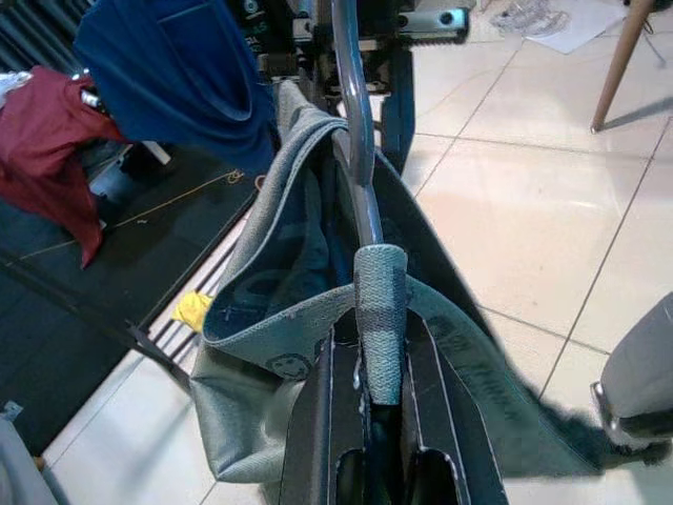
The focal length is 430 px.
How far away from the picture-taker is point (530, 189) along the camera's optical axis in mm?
1030

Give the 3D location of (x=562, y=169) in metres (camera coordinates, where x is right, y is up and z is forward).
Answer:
(0.536, 0.197, 1.029)

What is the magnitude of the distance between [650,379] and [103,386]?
48.26 inches

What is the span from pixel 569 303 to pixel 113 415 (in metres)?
1.111

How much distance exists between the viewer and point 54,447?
1089 millimetres

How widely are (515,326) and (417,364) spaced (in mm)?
858

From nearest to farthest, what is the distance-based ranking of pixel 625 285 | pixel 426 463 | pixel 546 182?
pixel 426 463, pixel 625 285, pixel 546 182

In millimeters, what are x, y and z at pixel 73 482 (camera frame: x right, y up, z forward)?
(-635, -548, 1001)

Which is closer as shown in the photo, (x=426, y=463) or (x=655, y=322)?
(x=426, y=463)

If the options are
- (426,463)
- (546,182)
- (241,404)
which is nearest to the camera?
(426,463)

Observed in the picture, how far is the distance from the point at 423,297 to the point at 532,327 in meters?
0.822

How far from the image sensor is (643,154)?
3.192ft

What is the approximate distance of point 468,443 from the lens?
6.7cm

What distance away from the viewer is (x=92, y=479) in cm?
98.9

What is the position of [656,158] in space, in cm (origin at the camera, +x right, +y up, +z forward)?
(71.1, 20.9, 95.6)

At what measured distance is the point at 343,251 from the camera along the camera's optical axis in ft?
0.465

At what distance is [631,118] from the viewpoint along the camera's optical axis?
104.1 cm

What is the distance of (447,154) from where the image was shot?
121.0 centimetres

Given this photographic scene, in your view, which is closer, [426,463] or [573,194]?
[426,463]

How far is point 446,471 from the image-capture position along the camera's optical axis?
6.3cm

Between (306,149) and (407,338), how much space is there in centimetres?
7.1

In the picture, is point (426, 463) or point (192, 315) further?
point (192, 315)

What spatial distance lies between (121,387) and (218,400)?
3.793 ft
